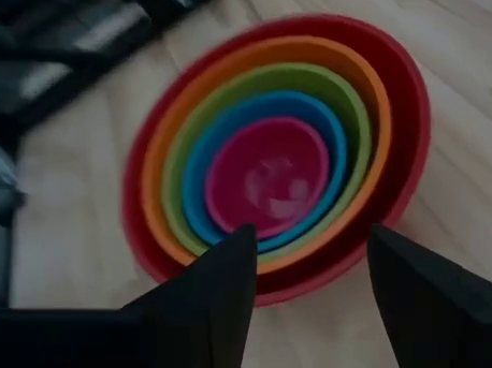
(1) does the gripper's pointing line pass within 44 millimeters of the red bowl at pixel <300, 278>
Solution: no
(2) In gripper-forward terms, how far away is the red bowl at pixel <300, 278> from the tips? Use mm.
Solution: 81 millimeters
(3) Tell me the along-axis distance from the gripper's tips to the orange bowl at pixel <306, 49>. Use mm.
Solution: 237 millimeters
(4) Robot, how far forward along the approach axis is the green bowl at pixel <306, 78> from your fingertips? Use mm.
Solution: 228 millimeters
